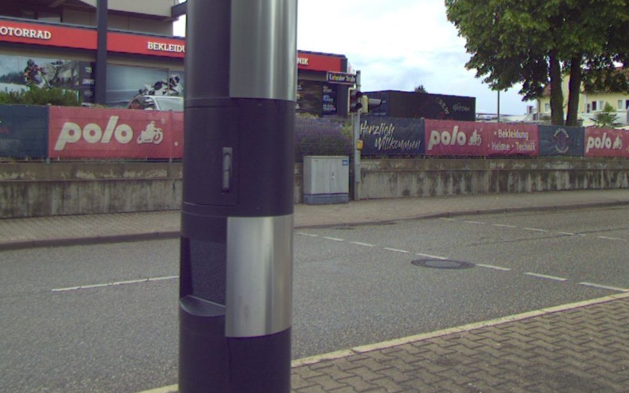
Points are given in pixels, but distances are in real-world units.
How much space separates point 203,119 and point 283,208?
430 inches

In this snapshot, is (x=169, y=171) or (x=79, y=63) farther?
(x=79, y=63)

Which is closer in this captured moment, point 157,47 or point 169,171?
point 169,171

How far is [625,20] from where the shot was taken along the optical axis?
2769cm

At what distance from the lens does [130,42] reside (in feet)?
93.6

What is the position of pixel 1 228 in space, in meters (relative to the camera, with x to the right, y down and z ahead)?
(-4.87, 0.50, 9.48)

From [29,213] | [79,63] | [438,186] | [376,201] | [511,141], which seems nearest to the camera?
[29,213]

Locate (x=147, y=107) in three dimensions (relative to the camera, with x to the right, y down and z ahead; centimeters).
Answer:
(-346, -175, 1267)

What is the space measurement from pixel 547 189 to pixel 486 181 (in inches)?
69.9

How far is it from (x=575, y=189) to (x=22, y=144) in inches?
618

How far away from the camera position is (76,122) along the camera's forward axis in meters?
11.8

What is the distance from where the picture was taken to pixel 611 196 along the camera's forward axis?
62.2ft

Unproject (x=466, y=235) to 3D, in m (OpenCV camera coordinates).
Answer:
(2.39, 0.57, 10.53)

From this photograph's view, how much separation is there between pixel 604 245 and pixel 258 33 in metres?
8.68

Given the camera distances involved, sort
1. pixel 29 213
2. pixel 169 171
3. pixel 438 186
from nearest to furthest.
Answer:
pixel 29 213 < pixel 169 171 < pixel 438 186

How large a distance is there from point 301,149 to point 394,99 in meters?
16.4

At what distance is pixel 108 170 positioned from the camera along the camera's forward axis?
479 inches

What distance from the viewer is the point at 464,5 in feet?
101

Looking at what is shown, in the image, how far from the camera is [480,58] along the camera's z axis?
3053 centimetres

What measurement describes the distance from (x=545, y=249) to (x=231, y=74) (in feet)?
25.7

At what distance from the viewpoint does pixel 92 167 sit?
39.3 ft

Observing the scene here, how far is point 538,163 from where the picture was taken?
2061 cm

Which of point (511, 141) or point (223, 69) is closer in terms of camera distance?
point (223, 69)
